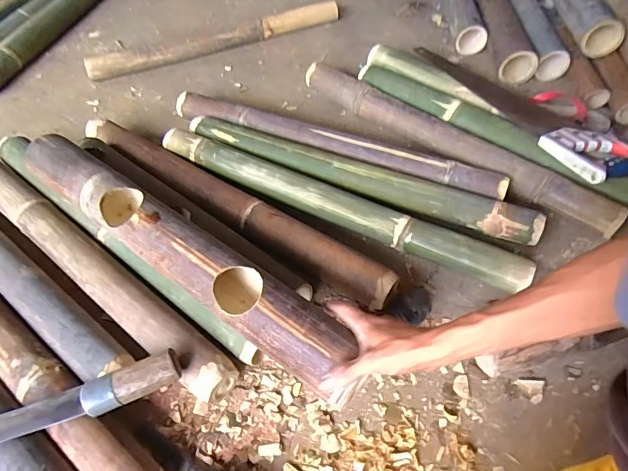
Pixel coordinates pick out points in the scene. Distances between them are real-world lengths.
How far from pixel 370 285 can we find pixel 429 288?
0.116m

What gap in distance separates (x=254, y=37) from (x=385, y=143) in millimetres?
521

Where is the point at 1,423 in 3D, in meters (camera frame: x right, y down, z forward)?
(-0.347, 0.209, 0.478)

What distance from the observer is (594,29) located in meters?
0.835

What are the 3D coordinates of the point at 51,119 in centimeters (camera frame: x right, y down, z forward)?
(-54.6, -24.1, 89.8)

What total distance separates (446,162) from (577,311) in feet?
1.353

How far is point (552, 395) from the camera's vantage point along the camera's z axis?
0.560 meters

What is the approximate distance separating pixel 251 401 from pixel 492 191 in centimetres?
48.8

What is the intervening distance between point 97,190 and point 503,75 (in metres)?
0.811

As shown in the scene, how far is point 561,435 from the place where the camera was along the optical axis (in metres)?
0.535

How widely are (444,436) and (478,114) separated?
55.6 centimetres

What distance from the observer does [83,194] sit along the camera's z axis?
0.594 metres

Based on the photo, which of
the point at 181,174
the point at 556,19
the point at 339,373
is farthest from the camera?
the point at 556,19

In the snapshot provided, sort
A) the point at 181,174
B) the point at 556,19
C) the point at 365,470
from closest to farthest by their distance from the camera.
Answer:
the point at 365,470 → the point at 181,174 → the point at 556,19

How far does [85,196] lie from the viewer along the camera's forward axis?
1.953ft

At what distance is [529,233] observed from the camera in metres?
0.657

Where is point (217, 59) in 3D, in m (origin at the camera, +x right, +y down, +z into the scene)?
(-0.225, -0.413, 1.008)

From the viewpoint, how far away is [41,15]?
1028mm

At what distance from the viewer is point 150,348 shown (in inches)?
21.77

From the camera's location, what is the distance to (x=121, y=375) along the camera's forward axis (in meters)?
0.494

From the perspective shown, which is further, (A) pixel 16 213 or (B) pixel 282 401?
(A) pixel 16 213

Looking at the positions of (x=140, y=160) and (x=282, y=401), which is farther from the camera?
(x=140, y=160)

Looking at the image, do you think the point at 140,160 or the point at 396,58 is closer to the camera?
the point at 140,160
